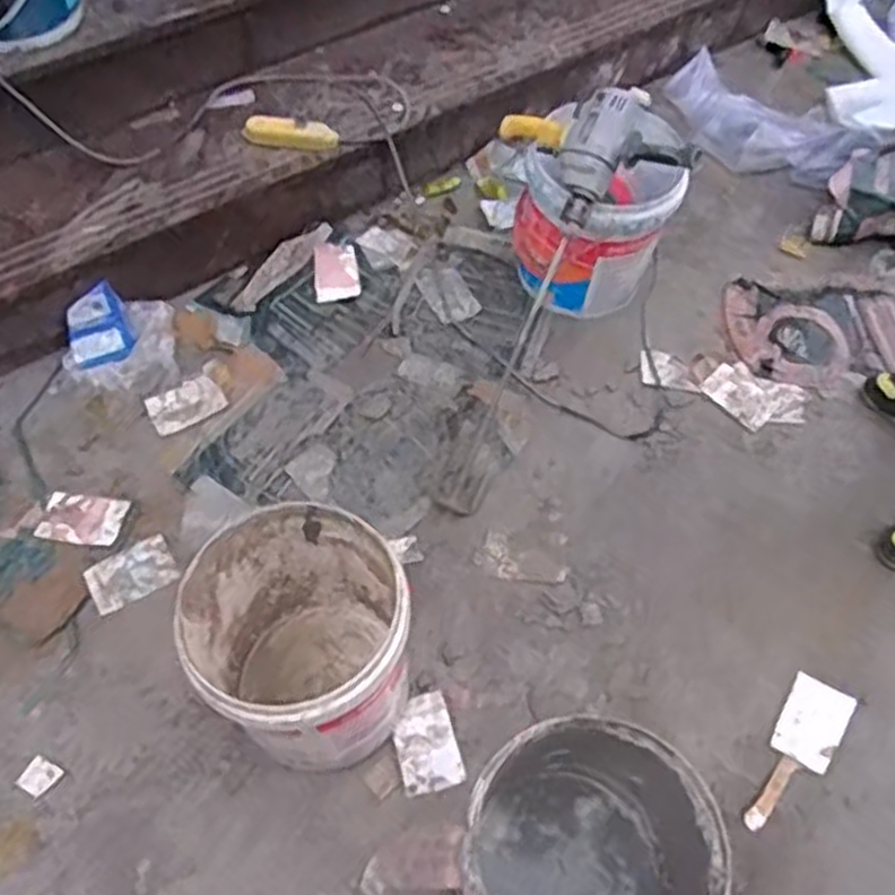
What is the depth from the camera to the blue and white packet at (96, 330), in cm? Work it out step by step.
Edge pixels: (93, 287), (120, 361)
Physical span across the line of sight ~ 16.1 cm
Span in the image = sqrt((120 - 93)**2 + (361 - 287)**2) = 79 px
Focal length ~ 890 px
Depth = focal length * physical span / span in the image = 890 * 16.1 / 79 = 181.4 cm
